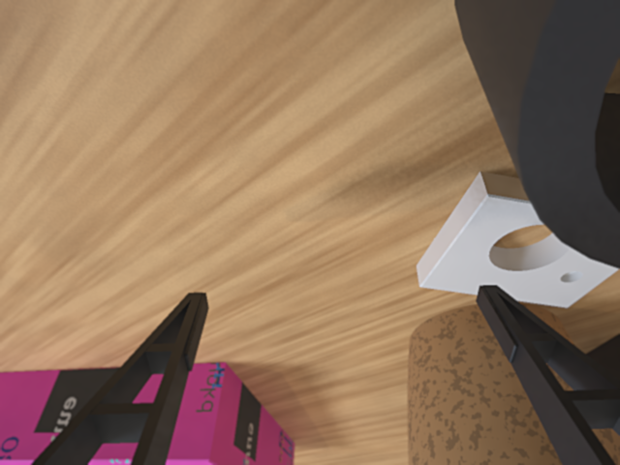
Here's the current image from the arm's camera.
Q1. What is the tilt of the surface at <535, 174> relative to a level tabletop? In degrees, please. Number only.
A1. 0

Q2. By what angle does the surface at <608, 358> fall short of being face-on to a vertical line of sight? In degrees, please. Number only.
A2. 90

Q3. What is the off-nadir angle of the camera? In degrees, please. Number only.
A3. 50

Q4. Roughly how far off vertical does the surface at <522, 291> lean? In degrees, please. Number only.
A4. 90

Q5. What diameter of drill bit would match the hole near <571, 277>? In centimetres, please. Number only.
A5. 0.7

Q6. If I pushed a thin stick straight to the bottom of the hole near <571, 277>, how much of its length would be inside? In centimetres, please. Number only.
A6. 0.3

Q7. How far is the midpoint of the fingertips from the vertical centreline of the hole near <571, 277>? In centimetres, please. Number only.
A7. 8.4

